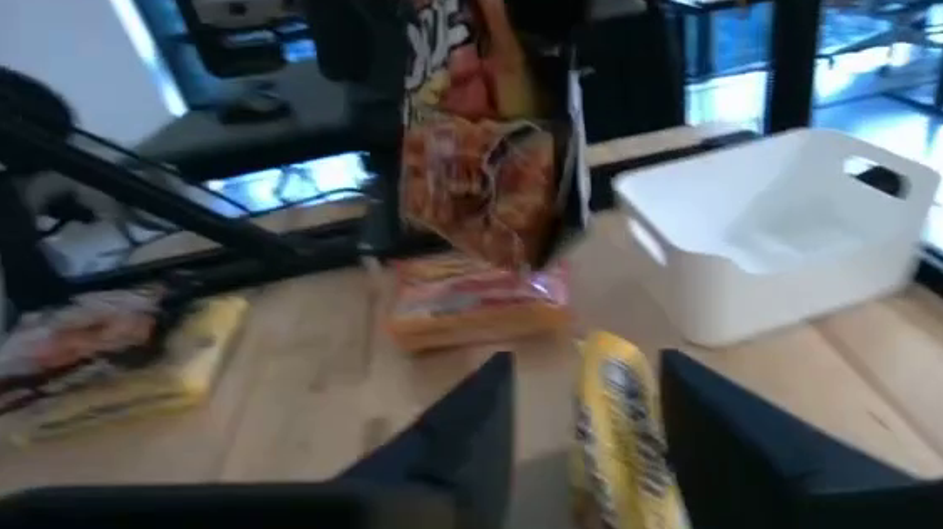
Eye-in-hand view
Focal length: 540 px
Operator: From the camera's view, which side of the gripper is the red-orange Maruchan packet at x=466, y=302 on, right or left?
Robot: Left
Operator: Suppose a radar at the camera lens pinged once. Would the echo off the dark Maruchan beef noodle packet at x=494, y=193 arrive after the echo off the red-orange Maruchan packet at x=466, y=302?
Robot: No
Operator: To guard the red-orange Maruchan packet at x=466, y=302 against a sideways collision with the yellow packet at x=625, y=487, on which side of the red-orange Maruchan packet at x=466, y=302 should a bumper go, right or left?
Robot: Right
Operator: Which way should the yellow packet at x=625, y=487 slide to get closer to the centre of the photo, left or right?
Robot: Left
